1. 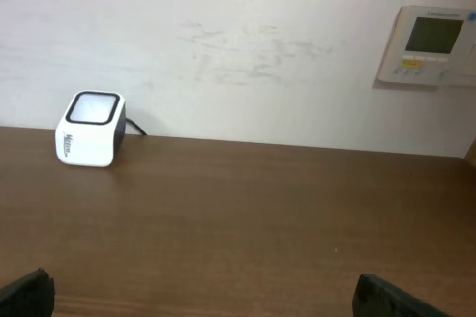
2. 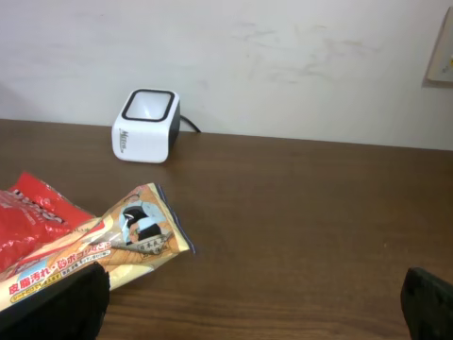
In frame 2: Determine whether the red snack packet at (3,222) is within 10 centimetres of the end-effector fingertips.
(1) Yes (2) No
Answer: 2
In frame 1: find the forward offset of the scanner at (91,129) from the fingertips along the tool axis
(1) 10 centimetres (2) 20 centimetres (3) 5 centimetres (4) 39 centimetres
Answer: 4
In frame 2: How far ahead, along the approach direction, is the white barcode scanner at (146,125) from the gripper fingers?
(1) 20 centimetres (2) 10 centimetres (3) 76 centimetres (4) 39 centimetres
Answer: 4
